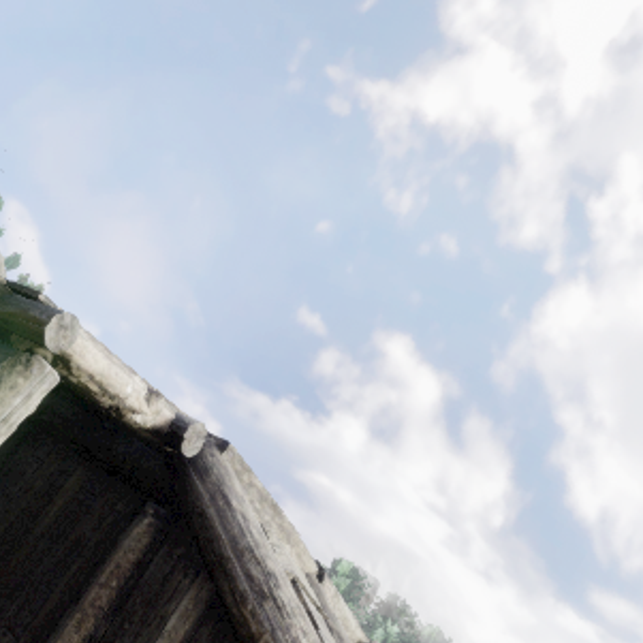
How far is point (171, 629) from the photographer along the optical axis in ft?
18.7

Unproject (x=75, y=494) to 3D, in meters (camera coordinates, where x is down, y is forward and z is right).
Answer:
(1.71, 6.88, -2.50)

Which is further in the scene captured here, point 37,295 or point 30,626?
point 30,626

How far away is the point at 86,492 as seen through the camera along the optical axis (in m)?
6.87

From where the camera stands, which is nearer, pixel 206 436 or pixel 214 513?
pixel 214 513

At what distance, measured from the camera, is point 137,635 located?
5.79 meters

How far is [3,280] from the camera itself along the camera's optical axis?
525 cm

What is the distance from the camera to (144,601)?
594 cm

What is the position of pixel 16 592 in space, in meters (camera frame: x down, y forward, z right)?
(2.45, 6.33, -2.83)

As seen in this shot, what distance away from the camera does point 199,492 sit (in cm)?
630

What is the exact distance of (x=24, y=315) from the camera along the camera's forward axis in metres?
5.03

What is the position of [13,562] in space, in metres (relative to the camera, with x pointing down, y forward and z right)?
(2.27, 6.54, -2.96)

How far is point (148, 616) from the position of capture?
5.88 m

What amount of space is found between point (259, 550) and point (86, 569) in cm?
168

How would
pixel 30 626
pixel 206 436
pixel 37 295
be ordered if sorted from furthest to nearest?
pixel 206 436 > pixel 30 626 > pixel 37 295

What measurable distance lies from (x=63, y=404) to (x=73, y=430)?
503 millimetres

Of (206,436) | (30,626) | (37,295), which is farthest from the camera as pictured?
(206,436)

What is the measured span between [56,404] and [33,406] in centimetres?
278

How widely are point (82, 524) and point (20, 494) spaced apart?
967 mm

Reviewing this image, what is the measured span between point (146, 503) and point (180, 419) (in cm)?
85

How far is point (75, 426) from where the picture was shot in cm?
736

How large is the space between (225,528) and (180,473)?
2.56ft
